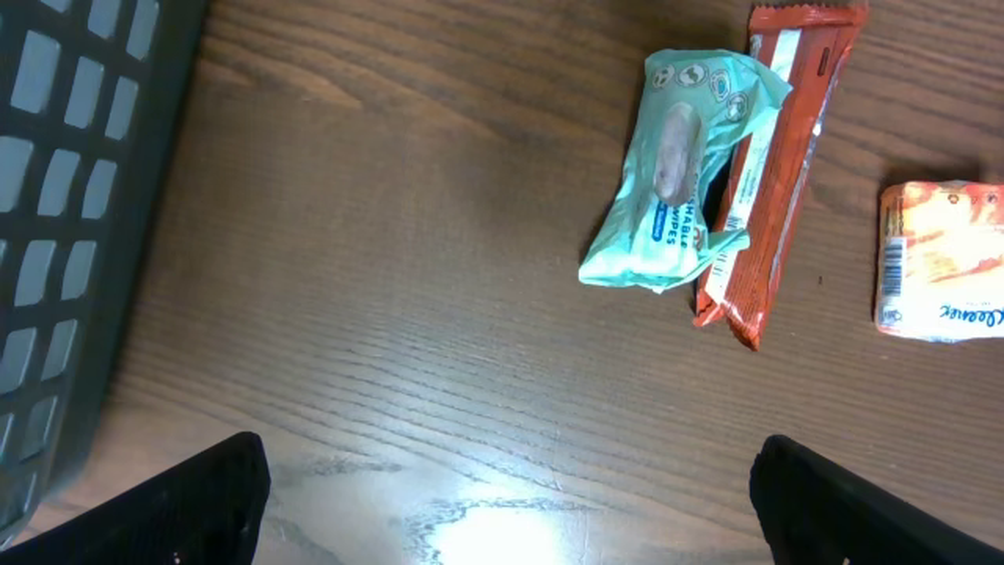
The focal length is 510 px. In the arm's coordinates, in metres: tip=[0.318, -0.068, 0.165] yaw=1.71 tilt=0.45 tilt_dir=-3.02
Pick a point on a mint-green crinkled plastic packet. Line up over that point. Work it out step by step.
Mint-green crinkled plastic packet: at (712, 96)
Spot straight below the gripper: (500, 344)
Gap right in the image ≈ 0.091 m
Gap up in the image ≈ 0.116 m
Image right, in the arm's axes = (cos(yaw), sin(yaw)) = (cos(1.71), sin(1.71)) = (-0.139, 0.990)
Image up, in the arm's axes = (-sin(yaw), cos(yaw)) = (-0.990, -0.139)
Move = gap right × image right + gap up × image up = 0.091 × (-0.139, 0.990) + 0.116 × (-0.990, -0.139) = (-0.127, 0.074) m
New position = tip + move = (0.318, -0.068) + (-0.127, 0.074) = (0.191, 0.006) m
Distance to move = √((-0.127)² + 0.074²) = 0.147 m
Lined up already (within 0.02 m)? 0.147 ≥ 0.02, so no
